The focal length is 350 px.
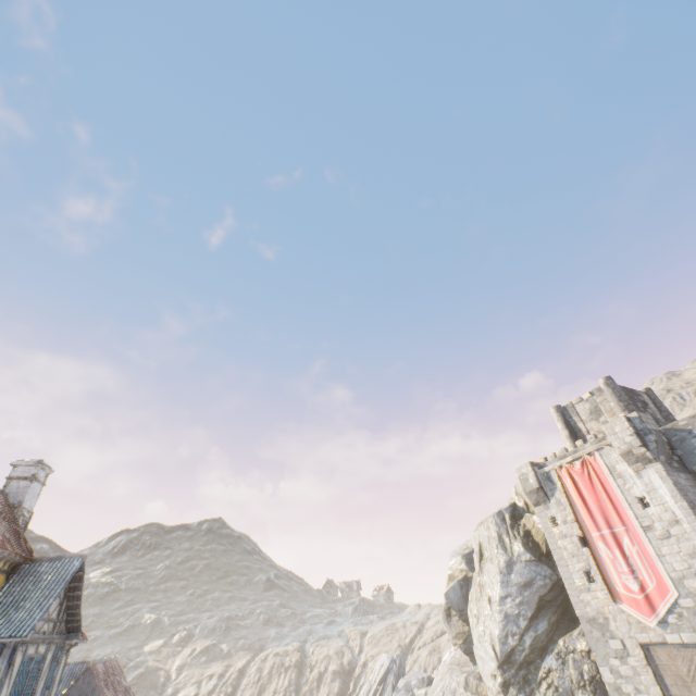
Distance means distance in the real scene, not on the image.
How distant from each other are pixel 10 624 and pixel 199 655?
213 feet

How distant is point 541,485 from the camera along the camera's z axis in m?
25.5

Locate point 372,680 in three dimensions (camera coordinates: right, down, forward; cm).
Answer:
(285, 3866, 4050)

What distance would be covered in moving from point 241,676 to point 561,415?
62.5m

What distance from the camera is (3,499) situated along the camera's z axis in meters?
17.1

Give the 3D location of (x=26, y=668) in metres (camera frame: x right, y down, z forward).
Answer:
(-12.67, 12.63, 13.72)

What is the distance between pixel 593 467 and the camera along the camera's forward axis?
74.8 feet

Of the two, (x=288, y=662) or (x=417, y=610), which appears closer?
(x=288, y=662)

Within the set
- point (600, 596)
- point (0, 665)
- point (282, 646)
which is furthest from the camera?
point (282, 646)

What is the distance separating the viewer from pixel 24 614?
1368 cm

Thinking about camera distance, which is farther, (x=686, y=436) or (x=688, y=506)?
(x=686, y=436)

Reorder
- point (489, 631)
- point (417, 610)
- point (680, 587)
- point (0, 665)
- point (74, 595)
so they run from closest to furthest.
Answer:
point (0, 665) < point (74, 595) < point (680, 587) < point (489, 631) < point (417, 610)

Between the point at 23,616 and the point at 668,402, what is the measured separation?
3617 inches

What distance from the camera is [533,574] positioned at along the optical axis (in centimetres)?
2586

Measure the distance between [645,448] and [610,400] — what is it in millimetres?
7784

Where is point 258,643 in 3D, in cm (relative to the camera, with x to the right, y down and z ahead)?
(-1674, 5510, 6494)

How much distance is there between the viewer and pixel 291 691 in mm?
49156

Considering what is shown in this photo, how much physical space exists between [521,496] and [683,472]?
13.4 m

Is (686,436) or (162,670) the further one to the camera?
(162,670)

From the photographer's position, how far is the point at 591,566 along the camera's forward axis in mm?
21828

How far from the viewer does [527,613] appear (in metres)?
25.0

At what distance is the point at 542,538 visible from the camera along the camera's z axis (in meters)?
27.0

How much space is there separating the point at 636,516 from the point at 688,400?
6302 cm
